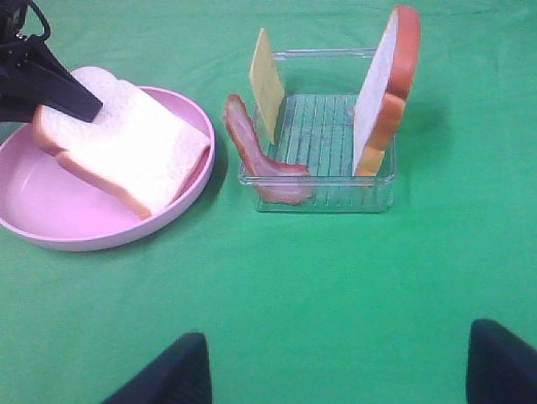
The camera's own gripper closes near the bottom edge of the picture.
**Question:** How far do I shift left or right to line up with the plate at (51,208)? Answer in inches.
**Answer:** 9.9 inches to the left

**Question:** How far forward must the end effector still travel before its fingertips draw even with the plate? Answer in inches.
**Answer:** 14.2 inches

